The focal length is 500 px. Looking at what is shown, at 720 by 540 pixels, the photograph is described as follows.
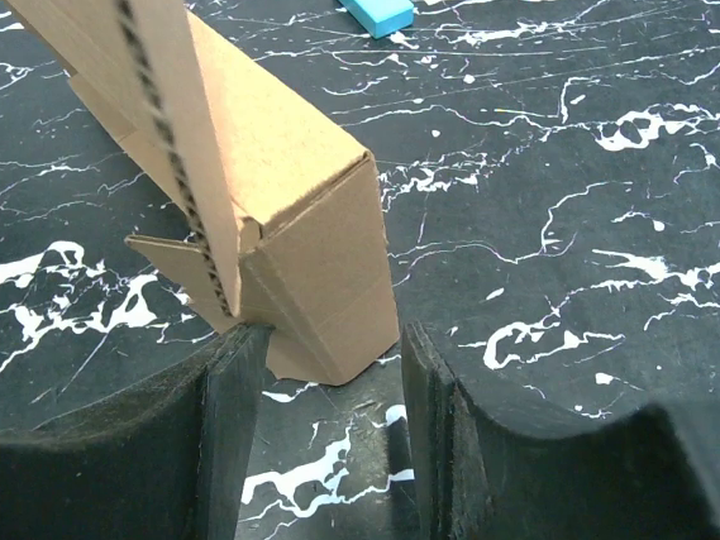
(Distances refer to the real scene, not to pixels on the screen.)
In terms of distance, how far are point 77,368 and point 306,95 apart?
19.4 cm

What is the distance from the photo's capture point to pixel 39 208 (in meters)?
0.266

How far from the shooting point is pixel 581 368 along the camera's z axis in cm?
22.0

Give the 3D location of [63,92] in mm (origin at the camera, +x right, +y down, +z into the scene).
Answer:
(-183, -110, 305)

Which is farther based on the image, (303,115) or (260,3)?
(260,3)

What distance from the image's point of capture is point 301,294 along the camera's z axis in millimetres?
126

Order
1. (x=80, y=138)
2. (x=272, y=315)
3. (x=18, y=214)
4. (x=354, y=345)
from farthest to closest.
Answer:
(x=80, y=138), (x=18, y=214), (x=354, y=345), (x=272, y=315)

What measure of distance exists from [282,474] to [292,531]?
22mm

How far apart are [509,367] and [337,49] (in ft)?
0.729

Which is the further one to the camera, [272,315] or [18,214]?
[18,214]

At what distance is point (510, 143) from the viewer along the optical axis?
0.279m

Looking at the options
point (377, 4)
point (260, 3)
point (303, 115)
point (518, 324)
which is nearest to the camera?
point (303, 115)

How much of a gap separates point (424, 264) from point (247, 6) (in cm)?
22.7

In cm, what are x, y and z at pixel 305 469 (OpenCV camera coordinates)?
(-2.2, 8.2, 20.3)

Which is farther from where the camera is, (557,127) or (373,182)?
(557,127)

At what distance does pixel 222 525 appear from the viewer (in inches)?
4.35

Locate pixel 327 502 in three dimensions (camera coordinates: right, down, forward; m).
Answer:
(-0.013, 0.093, 0.197)

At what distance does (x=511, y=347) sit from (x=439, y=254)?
0.185ft

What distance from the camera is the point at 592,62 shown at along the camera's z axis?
30.7cm

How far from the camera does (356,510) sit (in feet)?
0.643

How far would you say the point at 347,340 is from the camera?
173 mm

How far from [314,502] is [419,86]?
23.5cm

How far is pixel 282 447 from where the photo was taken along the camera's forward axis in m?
0.208
